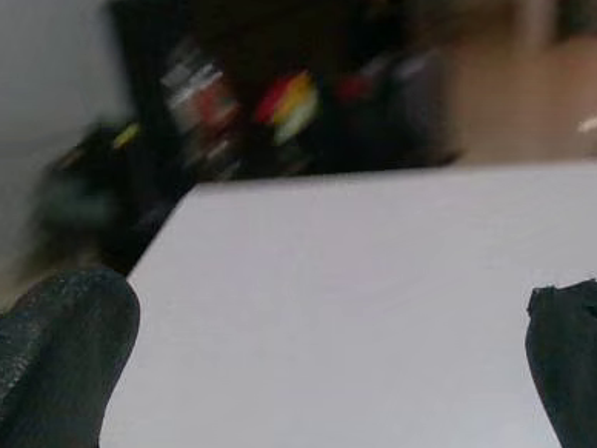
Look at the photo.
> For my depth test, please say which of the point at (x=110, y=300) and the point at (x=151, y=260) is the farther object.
point at (x=151, y=260)
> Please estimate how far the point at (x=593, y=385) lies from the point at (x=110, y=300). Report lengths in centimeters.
6.8
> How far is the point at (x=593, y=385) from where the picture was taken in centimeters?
8.3
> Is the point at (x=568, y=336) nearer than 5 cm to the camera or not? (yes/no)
no
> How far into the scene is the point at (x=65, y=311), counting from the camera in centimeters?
7.8
